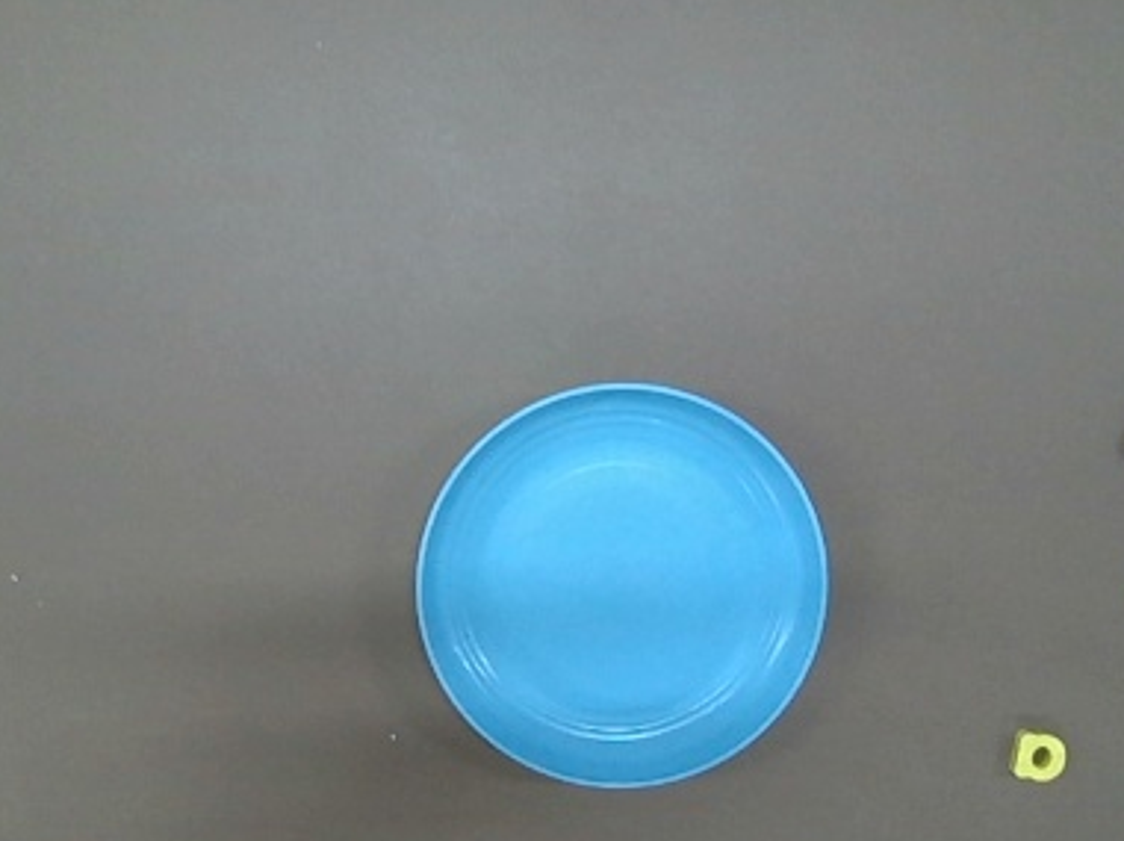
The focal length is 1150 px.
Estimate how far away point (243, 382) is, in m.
0.562
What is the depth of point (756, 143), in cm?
55.3
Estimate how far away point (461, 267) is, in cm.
55.8
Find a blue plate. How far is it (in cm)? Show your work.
Pixel: (621, 582)
Edge pixels: (478, 729), (766, 441)
Size in pixels = sqrt((766 - 478)^2 + (729 - 441)^2) = 407 px
Real size: about 19.6 cm
Depth = focal length * real size / size in pixels = 1150 * 19.6 / 407 = 55.4 cm
